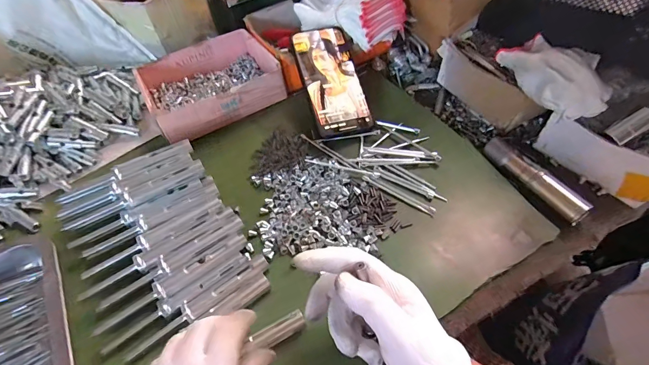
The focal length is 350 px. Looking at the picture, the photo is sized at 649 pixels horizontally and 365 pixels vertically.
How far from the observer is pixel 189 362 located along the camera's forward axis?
254 mm

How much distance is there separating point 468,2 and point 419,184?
9.54 inches

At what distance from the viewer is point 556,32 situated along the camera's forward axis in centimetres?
41.4

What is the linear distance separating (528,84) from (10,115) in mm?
623

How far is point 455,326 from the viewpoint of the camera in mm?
315

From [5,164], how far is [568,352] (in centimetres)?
74.5

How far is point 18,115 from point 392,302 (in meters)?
0.508

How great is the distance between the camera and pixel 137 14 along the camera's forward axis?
0.516 metres

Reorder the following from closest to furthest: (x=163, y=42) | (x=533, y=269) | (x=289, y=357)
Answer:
(x=289, y=357) → (x=533, y=269) → (x=163, y=42)

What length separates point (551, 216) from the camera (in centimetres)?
36.0

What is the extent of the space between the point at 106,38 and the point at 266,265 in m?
0.468

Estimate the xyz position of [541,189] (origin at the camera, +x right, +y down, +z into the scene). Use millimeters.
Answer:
(230, 8, 369)

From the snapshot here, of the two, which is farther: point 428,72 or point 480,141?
point 428,72

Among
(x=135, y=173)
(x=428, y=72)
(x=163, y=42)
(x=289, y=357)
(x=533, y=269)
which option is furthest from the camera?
(x=163, y=42)

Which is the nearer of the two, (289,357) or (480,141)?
(289,357)

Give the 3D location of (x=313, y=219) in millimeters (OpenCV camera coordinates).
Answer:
(-12, 40, 375)

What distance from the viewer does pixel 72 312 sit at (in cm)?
33.1

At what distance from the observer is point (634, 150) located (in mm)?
334

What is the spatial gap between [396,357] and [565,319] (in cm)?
36.2

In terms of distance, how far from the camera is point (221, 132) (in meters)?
0.463

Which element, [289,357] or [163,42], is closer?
[289,357]

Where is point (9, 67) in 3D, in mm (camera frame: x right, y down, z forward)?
(-499, -183, 548)

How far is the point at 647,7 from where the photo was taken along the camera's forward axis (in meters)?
0.351
